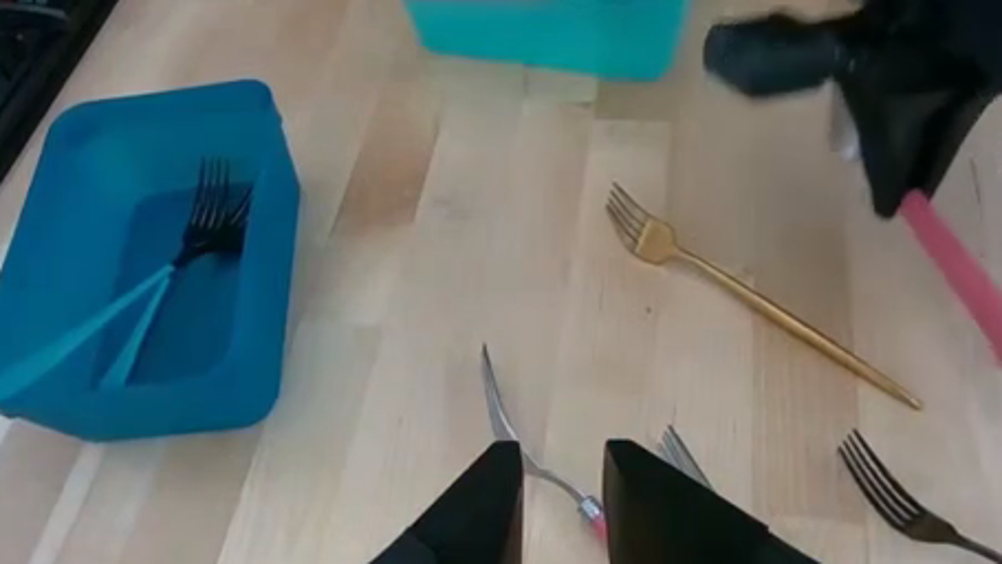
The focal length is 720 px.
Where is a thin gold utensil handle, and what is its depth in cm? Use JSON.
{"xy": [754, 300], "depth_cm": 35.7}
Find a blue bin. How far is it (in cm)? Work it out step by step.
Position in the image: (126, 148)
Opposite edges: (116, 440), (151, 95)
Size in pixels = √((151 − 116)² + (440 − 95)²) = 347 px
Real size ≈ 18.9 cm
Depth = focal length × real size / size in pixels = 720 × 18.9 / 347 = 39.2 cm
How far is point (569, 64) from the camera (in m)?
0.453
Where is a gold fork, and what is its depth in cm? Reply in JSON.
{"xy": [650, 239], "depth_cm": 37.6}
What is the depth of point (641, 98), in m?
0.440
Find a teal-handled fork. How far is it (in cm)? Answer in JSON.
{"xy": [899, 510], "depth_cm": 30.0}
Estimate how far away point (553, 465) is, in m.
0.332
